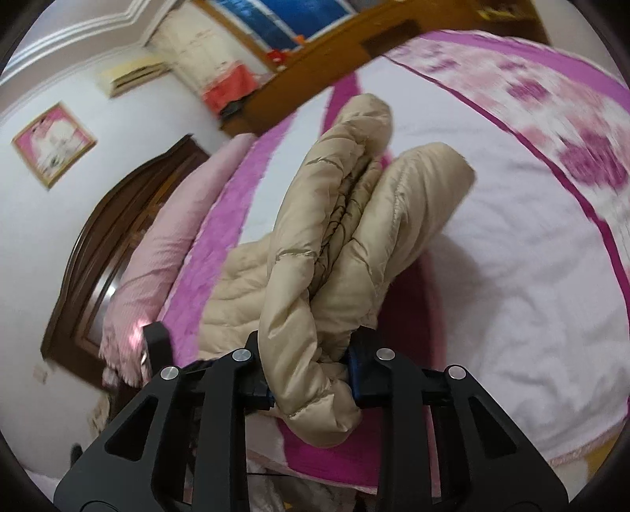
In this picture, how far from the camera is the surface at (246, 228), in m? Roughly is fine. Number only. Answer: 0.70
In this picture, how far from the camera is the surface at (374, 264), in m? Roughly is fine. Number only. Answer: 0.09
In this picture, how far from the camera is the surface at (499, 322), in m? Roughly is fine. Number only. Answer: 0.16
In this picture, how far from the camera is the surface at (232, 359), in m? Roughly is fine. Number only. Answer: 0.08
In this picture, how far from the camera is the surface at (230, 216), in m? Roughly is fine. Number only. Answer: 0.89
